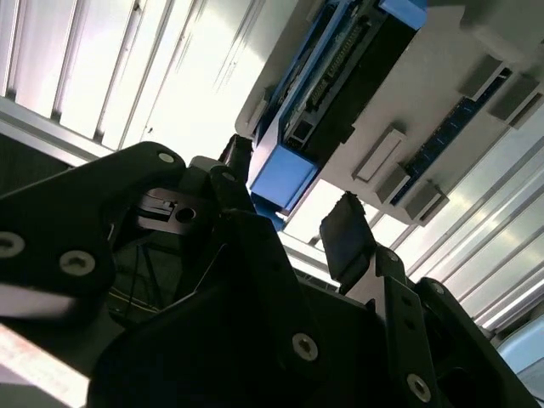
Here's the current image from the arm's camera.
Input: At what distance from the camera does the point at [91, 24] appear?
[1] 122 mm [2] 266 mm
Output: 2
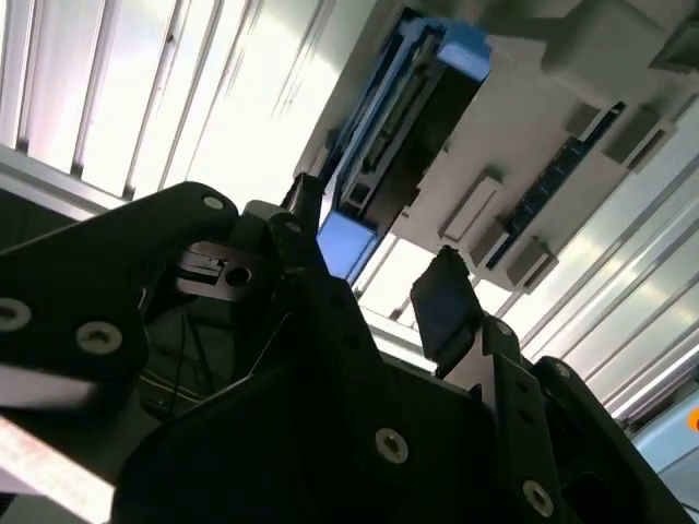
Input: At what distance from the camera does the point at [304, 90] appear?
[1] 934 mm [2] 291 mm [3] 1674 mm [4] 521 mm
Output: 2
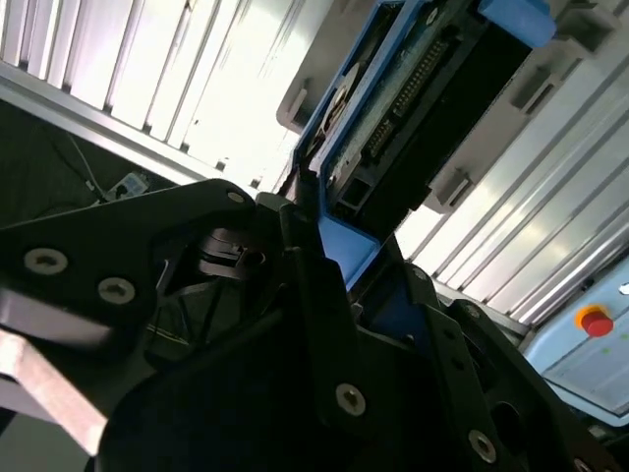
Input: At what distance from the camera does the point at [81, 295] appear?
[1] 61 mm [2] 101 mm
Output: 1
